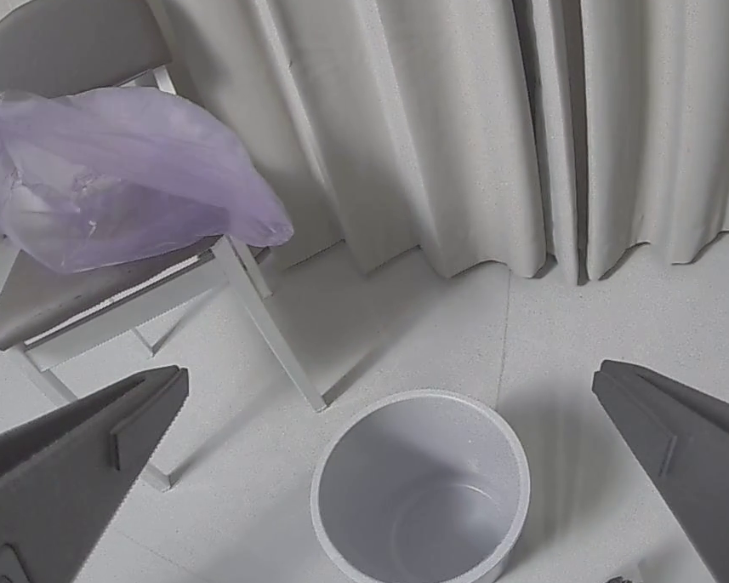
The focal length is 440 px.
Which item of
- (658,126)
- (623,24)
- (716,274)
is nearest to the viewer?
(623,24)

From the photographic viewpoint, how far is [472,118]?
72.1cm

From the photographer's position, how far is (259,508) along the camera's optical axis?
73.7 centimetres

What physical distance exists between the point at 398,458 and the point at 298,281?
0.608 metres

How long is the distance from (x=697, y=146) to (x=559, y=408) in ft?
1.622

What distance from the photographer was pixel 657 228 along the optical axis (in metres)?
0.768

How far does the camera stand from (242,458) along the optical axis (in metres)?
0.813

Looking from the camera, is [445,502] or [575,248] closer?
[445,502]

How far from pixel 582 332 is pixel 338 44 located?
2.291 feet

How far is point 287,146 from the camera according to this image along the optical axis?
94.0cm

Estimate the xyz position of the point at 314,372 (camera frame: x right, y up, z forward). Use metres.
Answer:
(-0.101, -0.164, 0.914)

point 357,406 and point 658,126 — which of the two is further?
point 357,406

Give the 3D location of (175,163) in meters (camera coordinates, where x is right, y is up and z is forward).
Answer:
(-0.220, 0.137, 0.471)

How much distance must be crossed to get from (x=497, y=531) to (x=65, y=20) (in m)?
1.063

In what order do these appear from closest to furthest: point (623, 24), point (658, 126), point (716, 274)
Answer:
point (623, 24) → point (658, 126) → point (716, 274)

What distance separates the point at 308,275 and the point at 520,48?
2.464ft

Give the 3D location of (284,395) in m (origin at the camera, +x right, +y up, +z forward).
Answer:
(-0.157, -0.208, 0.894)

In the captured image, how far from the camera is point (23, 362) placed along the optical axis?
0.532 m

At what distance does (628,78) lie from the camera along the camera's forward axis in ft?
1.828

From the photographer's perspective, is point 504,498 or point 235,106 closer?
point 504,498

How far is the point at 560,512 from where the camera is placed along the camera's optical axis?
60.1 cm

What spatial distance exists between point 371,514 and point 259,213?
432 millimetres

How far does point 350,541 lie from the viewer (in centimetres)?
50.7
